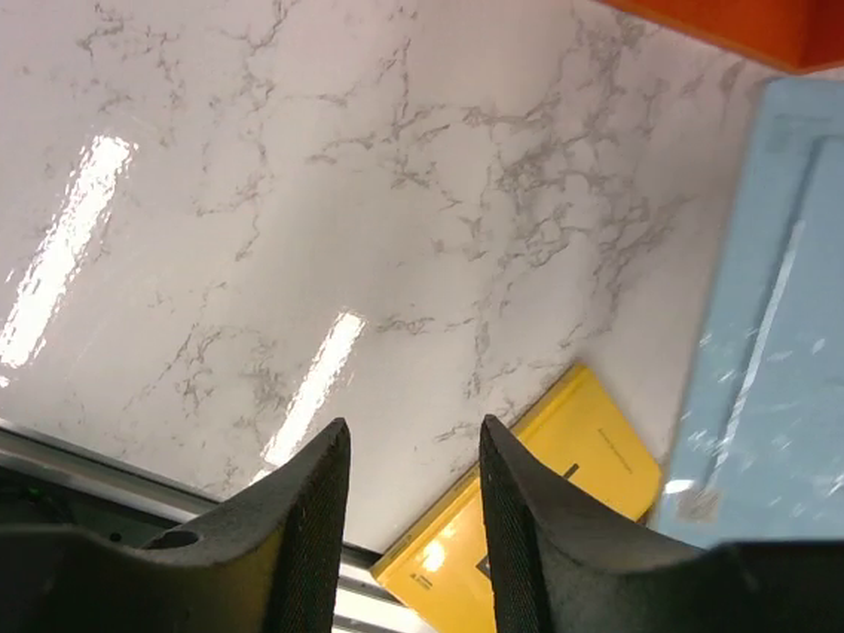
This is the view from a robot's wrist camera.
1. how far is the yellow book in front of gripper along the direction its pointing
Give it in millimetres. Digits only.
156
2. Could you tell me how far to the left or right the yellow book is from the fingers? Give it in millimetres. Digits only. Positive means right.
+121
